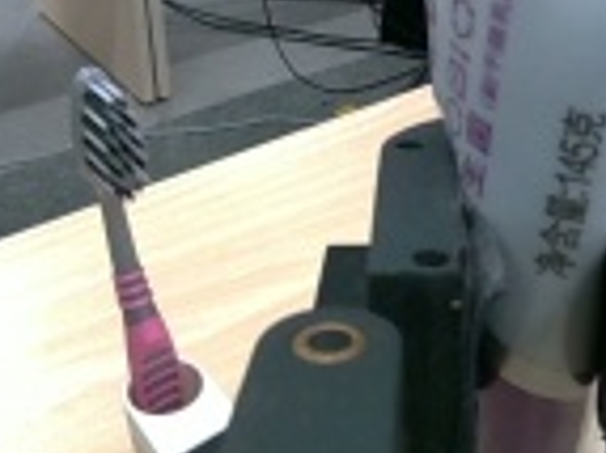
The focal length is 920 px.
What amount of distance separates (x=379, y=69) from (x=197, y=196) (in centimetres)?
146.0

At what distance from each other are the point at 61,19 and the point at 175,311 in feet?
5.840

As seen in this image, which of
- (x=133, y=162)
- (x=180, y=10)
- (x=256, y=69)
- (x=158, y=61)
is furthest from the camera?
(x=180, y=10)

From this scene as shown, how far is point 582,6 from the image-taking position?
0.219ft

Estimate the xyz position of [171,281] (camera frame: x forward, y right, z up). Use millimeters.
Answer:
(447, -59, -25)

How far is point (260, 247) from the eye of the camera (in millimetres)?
465

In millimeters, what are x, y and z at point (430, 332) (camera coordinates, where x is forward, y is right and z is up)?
(78, 11, -9)

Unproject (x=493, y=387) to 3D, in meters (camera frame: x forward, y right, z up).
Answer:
(0.093, 0.019, -0.016)

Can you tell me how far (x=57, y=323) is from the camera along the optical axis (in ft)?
1.390

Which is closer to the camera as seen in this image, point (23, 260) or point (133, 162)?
point (133, 162)

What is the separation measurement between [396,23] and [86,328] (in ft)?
4.367

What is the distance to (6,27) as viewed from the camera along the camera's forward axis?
7.117ft

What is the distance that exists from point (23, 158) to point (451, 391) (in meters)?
1.742

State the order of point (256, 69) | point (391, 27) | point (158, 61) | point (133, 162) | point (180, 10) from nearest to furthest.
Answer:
point (133, 162), point (391, 27), point (158, 61), point (256, 69), point (180, 10)

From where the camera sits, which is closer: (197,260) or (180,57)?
(197,260)

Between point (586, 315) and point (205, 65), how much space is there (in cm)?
192.7

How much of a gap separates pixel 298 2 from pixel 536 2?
2134 mm

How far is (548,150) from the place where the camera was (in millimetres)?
76

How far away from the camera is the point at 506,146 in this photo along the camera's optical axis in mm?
77

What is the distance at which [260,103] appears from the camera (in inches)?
72.19

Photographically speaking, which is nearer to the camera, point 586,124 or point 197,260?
point 586,124

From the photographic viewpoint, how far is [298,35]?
2.028 meters

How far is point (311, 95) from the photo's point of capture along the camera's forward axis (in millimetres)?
1848
